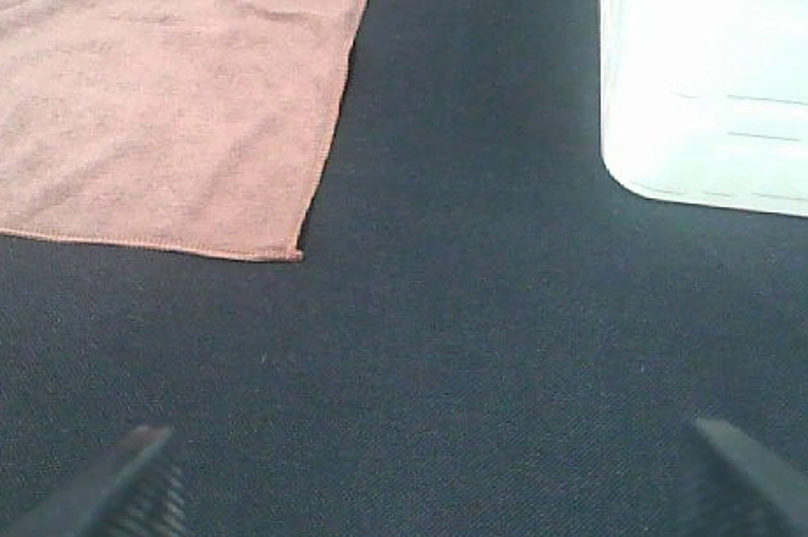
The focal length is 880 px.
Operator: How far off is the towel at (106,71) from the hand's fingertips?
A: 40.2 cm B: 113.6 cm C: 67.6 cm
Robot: A
